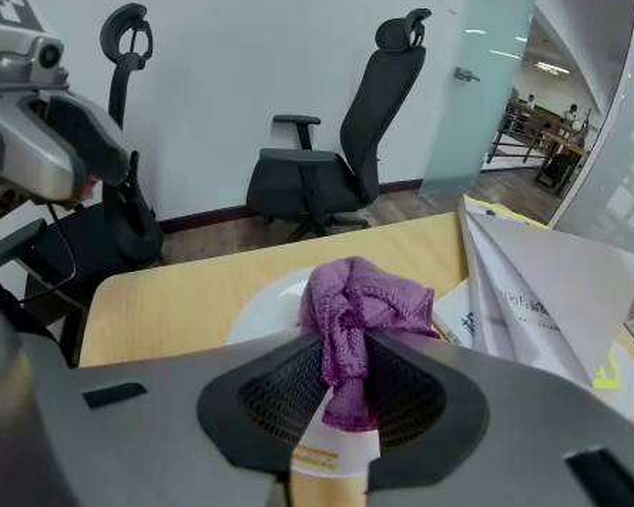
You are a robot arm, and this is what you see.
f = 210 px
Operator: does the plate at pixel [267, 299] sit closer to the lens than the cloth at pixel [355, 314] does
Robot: no
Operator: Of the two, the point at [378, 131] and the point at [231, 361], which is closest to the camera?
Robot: point at [231, 361]
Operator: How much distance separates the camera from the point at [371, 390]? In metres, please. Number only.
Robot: 0.099
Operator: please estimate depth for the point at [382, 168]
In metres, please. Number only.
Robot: 1.396
